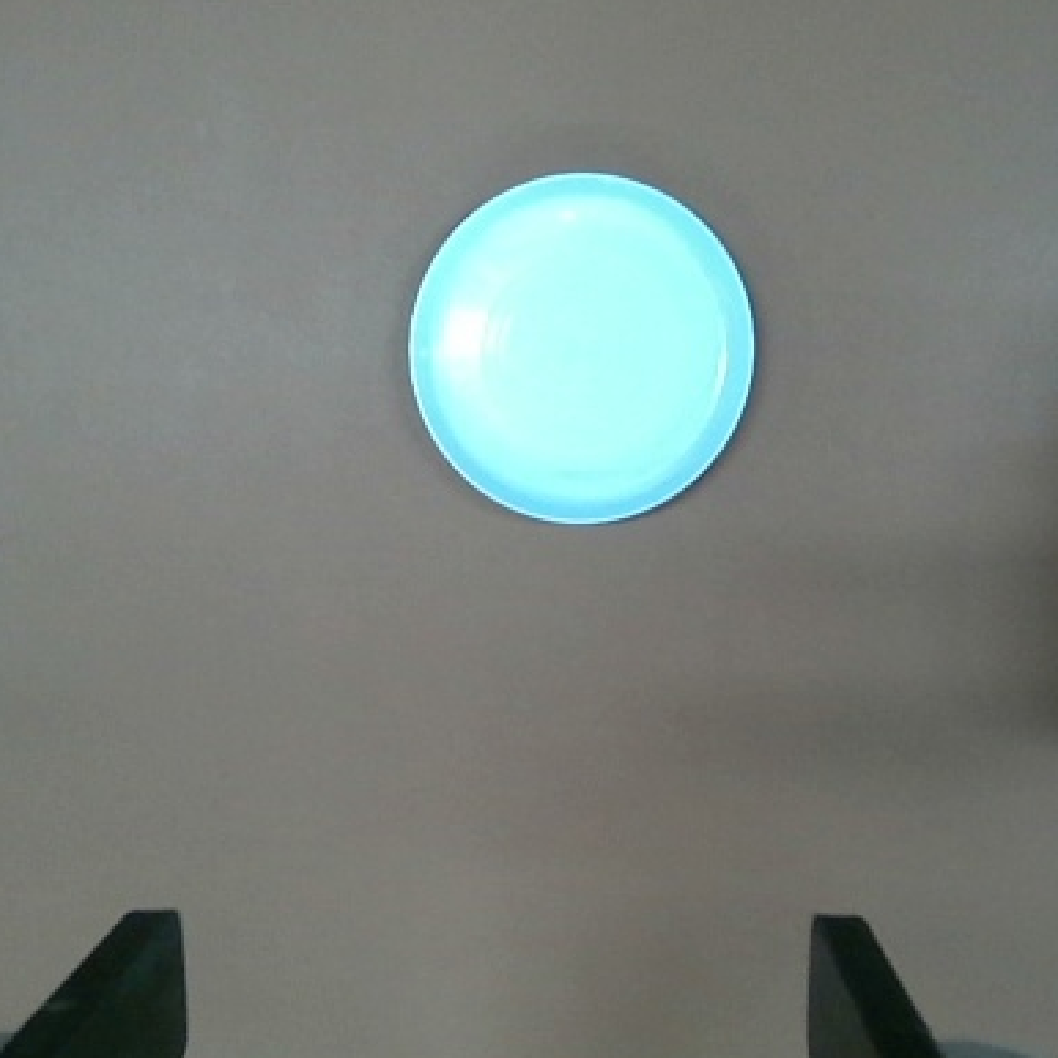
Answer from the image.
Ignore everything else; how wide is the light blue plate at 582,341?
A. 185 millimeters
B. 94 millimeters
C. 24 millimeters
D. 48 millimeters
A.
